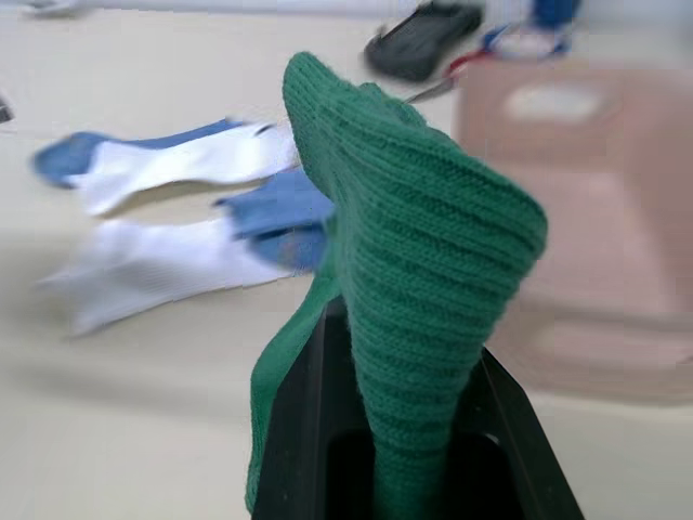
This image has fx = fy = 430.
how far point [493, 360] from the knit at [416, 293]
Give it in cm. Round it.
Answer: 3 centimetres
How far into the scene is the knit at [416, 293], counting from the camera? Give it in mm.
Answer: 54 millimetres
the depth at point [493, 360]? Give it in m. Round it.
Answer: 0.07 metres
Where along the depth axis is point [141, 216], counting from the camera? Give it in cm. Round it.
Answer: 36 centimetres
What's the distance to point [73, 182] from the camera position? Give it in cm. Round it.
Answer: 39 centimetres
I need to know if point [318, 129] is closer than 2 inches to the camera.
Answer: nope
